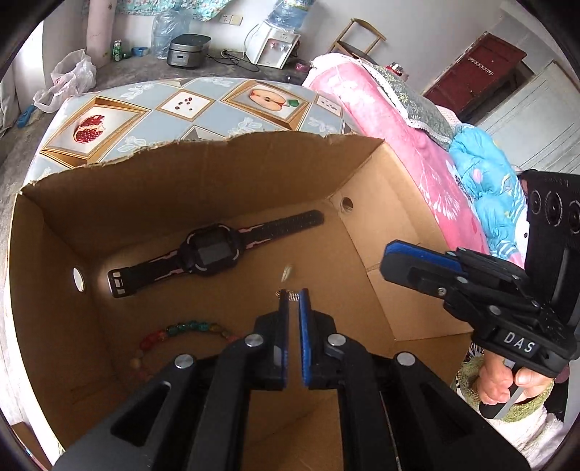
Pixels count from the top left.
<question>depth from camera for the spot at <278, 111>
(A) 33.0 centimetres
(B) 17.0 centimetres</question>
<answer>A</answer>
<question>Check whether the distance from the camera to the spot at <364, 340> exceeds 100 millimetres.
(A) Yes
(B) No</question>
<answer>A</answer>
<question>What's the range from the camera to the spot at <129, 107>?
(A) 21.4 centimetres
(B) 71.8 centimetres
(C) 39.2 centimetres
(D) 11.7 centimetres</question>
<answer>A</answer>
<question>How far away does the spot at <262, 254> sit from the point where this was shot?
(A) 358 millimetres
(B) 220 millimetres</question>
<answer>B</answer>
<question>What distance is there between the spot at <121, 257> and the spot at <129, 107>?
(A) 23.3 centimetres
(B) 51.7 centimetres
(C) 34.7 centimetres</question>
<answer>A</answer>
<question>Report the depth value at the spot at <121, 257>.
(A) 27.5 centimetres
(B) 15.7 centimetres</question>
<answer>B</answer>
